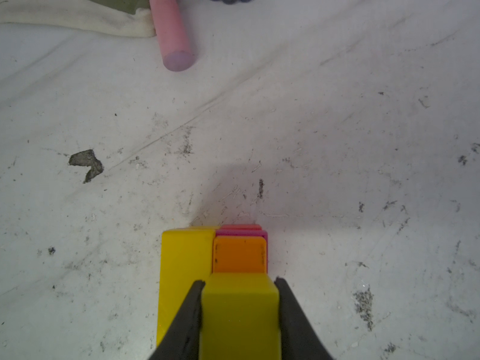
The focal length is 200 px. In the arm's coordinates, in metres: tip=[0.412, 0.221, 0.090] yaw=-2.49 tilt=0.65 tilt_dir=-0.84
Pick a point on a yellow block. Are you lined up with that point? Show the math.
Yellow block: at (240, 334)
Going straight down, the gripper lands at: (235, 289)
Error right in the picture ≈ 0.003 m
Error up in the picture ≈ -0.009 m
Picture right, in the arm's axes = (cos(yaw), sin(yaw)) = (cos(-2.49), sin(-2.49)) = (-0.795, -0.606)
Picture up, in the arm's axes = (-sin(yaw), cos(yaw)) = (0.606, -0.795)
Move = error right · picture right + error up · picture up = 0.003 · (-0.795, -0.606) + (-0.009) · (0.606, -0.795) = (-0.008, 0.005) m
Goal = tip + move = (0.412, 0.221) + (-0.008, 0.005) = (0.404, 0.226) m
Length of the move = √((-0.008)² + 0.005²) = 0.009 m
Lined up (within 0.02 m)? 0.009 < 0.02, so yes
